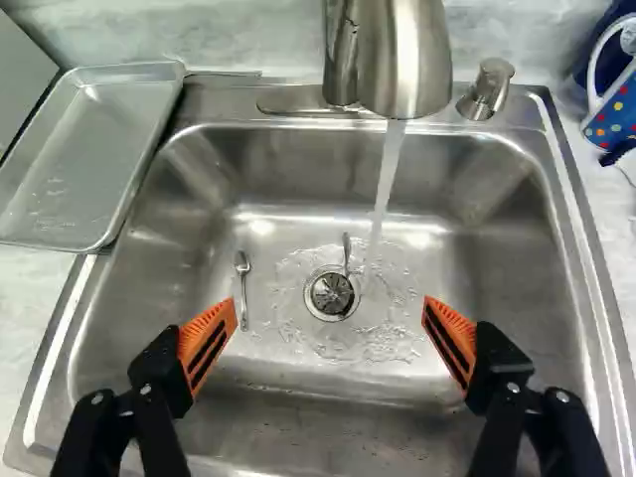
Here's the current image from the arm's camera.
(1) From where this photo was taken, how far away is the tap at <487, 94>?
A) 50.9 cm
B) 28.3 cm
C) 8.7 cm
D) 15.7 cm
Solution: B
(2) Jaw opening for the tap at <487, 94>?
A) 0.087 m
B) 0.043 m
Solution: B
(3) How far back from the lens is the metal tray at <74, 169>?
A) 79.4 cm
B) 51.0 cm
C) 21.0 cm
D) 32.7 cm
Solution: D
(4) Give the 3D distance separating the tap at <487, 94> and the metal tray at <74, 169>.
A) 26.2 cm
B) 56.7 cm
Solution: B
